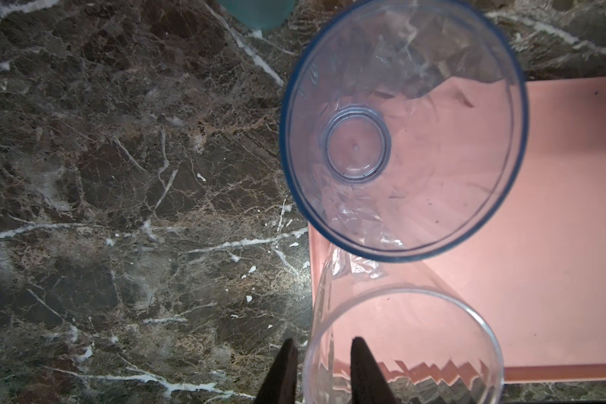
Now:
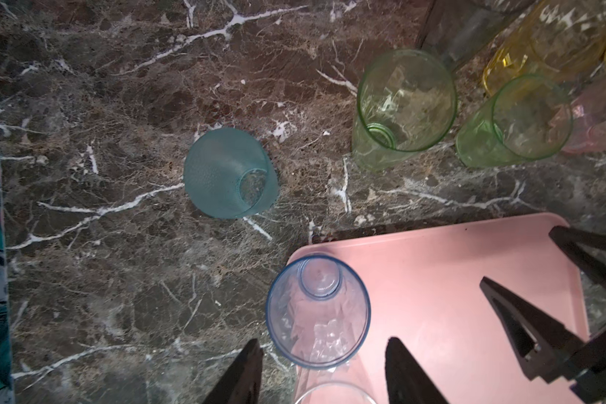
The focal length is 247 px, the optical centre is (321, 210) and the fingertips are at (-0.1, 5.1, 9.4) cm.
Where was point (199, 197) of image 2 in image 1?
out of view
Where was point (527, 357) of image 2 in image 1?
out of view
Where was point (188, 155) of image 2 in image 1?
out of view
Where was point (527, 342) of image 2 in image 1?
out of view
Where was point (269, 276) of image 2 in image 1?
[277, 145]
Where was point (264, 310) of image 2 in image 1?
[269, 193]
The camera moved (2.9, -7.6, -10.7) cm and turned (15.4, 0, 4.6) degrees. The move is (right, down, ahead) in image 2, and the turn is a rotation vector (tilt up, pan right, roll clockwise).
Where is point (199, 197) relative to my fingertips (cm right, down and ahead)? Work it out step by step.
In image 1: out of view, so can't triangulate
Depth ≈ 22.9 cm
Right of the camera = (x - centre x) · depth / focal length = (199 - 321) · 22.9 / 247 = -11.3 cm
Down from the camera = (y - centre y) · depth / focal length = (197 - 210) · 22.9 / 247 = -1.2 cm
Offset = (right, down, depth) - fingertips = (-11.3, -1.2, 22.9) - (-0.1, 5.1, 9.4) = (-11.2, -6.3, 13.5) cm
Would the fingertips close on that exact spot? no
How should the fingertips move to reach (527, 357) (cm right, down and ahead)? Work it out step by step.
In image 1: out of view, so can't triangulate
Depth ≈ 20.9 cm
Right of the camera ≈ 17.5 cm
Down from the camera ≈ 11.7 cm
Offset = (right, down, depth) - fingertips = (17.5, 11.7, 20.9) - (-0.1, 5.1, 9.4) = (17.6, 6.6, 11.5) cm
Would the fingertips close on that exact spot? no
